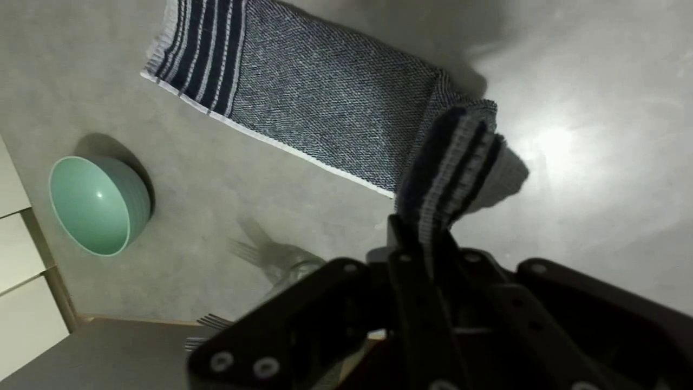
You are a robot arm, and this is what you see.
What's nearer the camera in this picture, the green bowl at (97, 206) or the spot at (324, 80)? the spot at (324, 80)
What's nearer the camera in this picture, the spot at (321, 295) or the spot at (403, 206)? the spot at (321, 295)
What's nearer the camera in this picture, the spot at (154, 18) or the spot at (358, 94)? the spot at (358, 94)
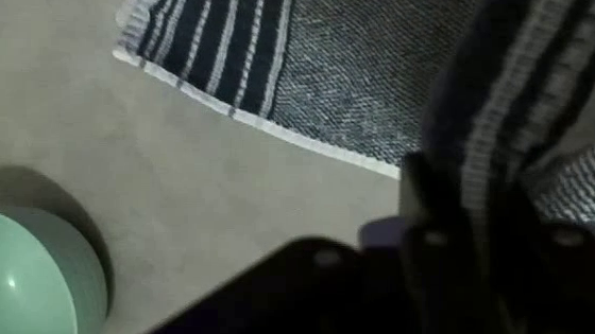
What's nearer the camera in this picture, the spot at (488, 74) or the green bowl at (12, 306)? the spot at (488, 74)
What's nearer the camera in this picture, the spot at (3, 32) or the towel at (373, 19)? the towel at (373, 19)
